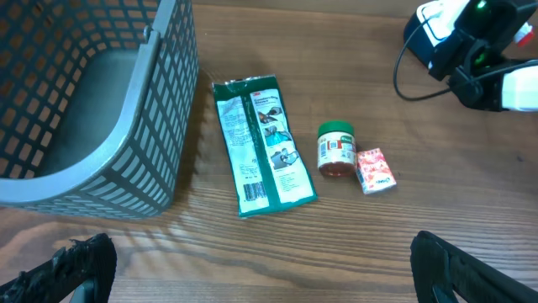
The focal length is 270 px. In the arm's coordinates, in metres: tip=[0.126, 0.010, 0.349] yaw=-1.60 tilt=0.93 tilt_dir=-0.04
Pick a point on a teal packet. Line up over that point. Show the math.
Teal packet: at (271, 177)
Where the gripper would land: (262, 281)
Offset right in the picture: about 0.012 m
Offset up in the picture: about 0.168 m
Picture right, in the arm's axes = (cos(yaw), sin(yaw)) = (cos(-1.60), sin(-1.60)) = (-0.029, -1.000)
Picture up, in the arm's axes = (-sin(yaw), cos(yaw)) = (1.000, -0.029)
Move = offset right * picture right + offset up * picture up = 0.012 * (-0.029, -1.000) + 0.168 * (1.000, -0.029) = (0.168, -0.017) m
Goal = tip + move = (0.126, 0.010) + (0.168, -0.017) = (0.294, -0.007) m
Distance to move = sqrt(0.168^2 + (-0.017)^2) = 0.169 m
Lined up before moving (within 0.02 m)? 0.169 >= 0.02, so no
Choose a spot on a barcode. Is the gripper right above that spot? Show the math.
Barcode: at (255, 190)
Where the gripper would land: (262, 281)
Offset right in the picture: about -0.016 m
Offset up in the picture: about 0.143 m
Picture right, in the arm's axes = (cos(yaw), sin(yaw)) = (cos(-1.60), sin(-1.60)) = (-0.029, -1.000)
Picture up, in the arm's axes = (-sin(yaw), cos(yaw)) = (1.000, -0.029)
Move = offset right * picture right + offset up * picture up = -0.016 * (-0.029, -1.000) + 0.143 * (1.000, -0.029) = (0.143, 0.012) m
Goal = tip + move = (0.126, 0.010) + (0.143, 0.012) = (0.269, 0.022) m
Distance to move = sqrt(0.143^2 + 0.012^2) = 0.144 m
Lined up (within 0.02 m)? 0.144 >= 0.02, so no
